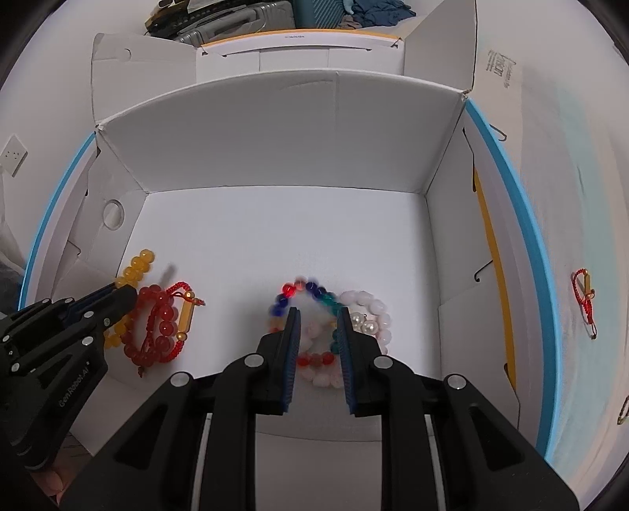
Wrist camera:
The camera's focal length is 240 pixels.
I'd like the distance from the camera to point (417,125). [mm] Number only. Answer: 155
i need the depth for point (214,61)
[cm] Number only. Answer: 27.8
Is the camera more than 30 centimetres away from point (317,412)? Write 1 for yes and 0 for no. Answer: 0
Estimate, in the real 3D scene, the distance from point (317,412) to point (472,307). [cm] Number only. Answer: 12.9
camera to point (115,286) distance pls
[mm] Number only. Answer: 128
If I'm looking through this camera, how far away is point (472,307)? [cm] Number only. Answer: 12.7
